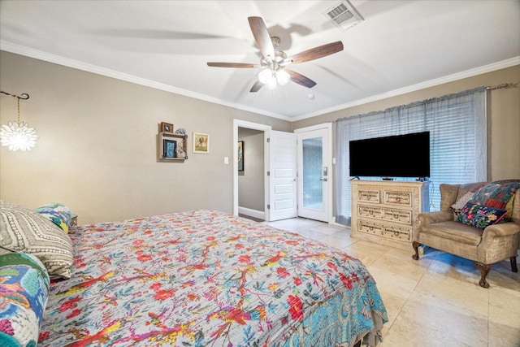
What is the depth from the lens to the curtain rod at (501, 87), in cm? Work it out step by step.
Edge pixels: (485, 88), (517, 84)
Real span parallel to the image plane ≈ 39.9 cm
Span in pixels = √((517 − 485)² + (88 − 84)²) = 32 px
Focal length ≈ 210 px
Depth = focal length × real span / span in pixels = 210 × 39.9 / 32 = 261.8 cm
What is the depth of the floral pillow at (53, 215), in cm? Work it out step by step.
Edge pixels: (35, 209), (68, 232)
Real span parallel to the image plane ≈ 30.1 cm
Span in pixels = √((68 − 35)² + (232 − 209)²) = 40 px
Depth = focal length × real span / span in pixels = 210 × 30.1 / 40 = 158.0 cm
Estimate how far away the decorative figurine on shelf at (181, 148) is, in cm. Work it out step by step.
Edge pixels: (181, 139), (183, 159)
Real span parallel to the image plane ≈ 32.7 cm
Span in pixels = √((183 − 181)² + (159 − 139)²) = 20 px
Depth = focal length × real span / span in pixels = 210 × 32.7 / 20 = 343.4 cm
